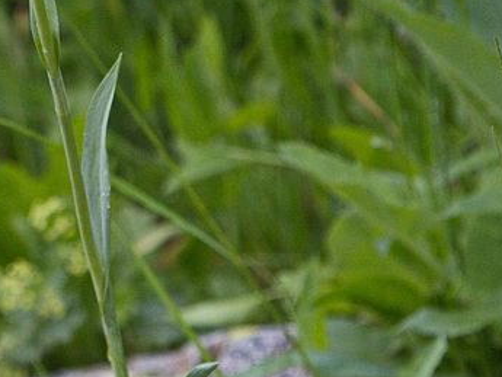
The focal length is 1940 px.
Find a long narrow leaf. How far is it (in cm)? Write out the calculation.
Location: (101, 165)
Opposite edges: (104, 296), (118, 57)
Span in the image = √((118 − 104)² + (296 − 57)²) = 239 px
True span ≈ 8.0 cm
Depth = focal length × true span ÷ span in the image = 1940 × 8.0 ÷ 239 = 64.9 cm
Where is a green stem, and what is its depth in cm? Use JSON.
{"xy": [88, 233], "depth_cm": 64.6}
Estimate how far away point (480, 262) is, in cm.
79.3
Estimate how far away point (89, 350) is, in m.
1.020
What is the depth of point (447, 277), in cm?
82.1
